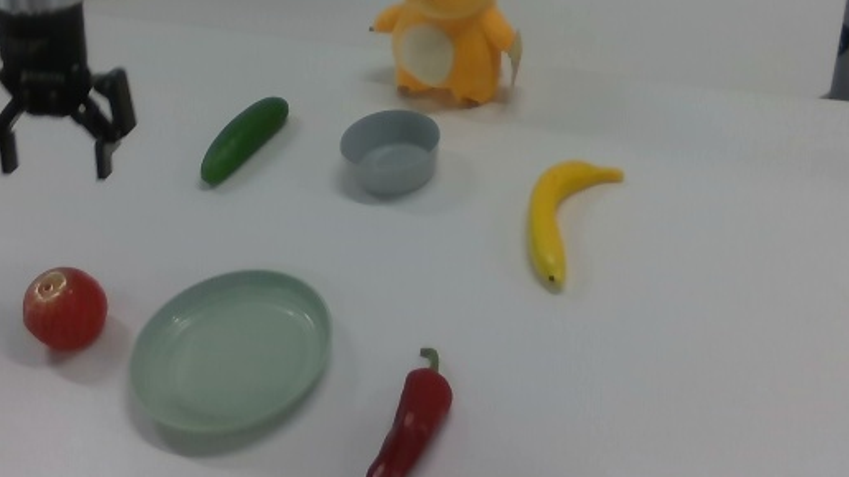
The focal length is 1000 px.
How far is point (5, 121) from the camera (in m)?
0.923
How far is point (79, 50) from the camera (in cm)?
89.5
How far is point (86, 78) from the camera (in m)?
0.905
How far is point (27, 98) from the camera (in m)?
0.903
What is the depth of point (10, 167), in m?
0.946
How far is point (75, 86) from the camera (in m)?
0.902
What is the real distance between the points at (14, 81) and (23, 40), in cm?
6.2
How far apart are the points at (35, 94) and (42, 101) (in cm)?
0.8
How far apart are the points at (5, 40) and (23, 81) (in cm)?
5.1
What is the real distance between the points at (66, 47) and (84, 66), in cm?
3.2
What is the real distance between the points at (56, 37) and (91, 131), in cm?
9.6
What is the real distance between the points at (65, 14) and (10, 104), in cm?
10.3
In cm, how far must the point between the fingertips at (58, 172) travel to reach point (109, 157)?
6.0
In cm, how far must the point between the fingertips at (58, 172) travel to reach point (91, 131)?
6.7
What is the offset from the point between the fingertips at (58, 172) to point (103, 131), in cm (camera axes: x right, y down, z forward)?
5.1, -4.0, -3.4
